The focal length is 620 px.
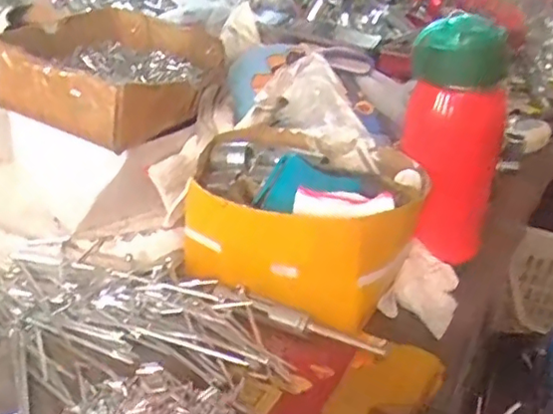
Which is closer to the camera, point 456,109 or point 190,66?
point 456,109

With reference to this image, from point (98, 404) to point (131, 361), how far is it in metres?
0.046

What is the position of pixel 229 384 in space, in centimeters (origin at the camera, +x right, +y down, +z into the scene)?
(-3.1, 11.7, 40.5)

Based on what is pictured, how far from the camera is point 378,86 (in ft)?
2.385

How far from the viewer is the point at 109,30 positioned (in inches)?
26.04

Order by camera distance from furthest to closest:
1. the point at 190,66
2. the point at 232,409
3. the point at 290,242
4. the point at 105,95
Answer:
1. the point at 190,66
2. the point at 105,95
3. the point at 290,242
4. the point at 232,409

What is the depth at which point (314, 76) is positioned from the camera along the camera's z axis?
0.547 metres

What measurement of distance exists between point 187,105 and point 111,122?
3.10 inches

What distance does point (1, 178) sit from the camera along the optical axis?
24.40 inches

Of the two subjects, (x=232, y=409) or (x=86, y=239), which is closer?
(x=232, y=409)

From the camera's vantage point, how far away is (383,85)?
722 millimetres

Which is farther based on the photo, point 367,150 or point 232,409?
point 367,150

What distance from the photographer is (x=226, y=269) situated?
474 mm

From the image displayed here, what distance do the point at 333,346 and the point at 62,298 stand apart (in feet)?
0.668

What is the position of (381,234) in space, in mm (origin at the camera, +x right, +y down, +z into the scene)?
(71, 19, 424)

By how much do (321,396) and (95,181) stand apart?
28.4 centimetres

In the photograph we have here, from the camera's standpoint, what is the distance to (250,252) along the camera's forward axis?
451 millimetres

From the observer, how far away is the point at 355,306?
1.485 ft

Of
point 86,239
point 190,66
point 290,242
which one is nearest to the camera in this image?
point 290,242

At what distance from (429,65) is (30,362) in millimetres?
410

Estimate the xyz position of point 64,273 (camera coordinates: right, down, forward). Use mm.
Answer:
(-167, 52, 482)

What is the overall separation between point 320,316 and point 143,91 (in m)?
0.228

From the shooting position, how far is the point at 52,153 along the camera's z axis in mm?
575
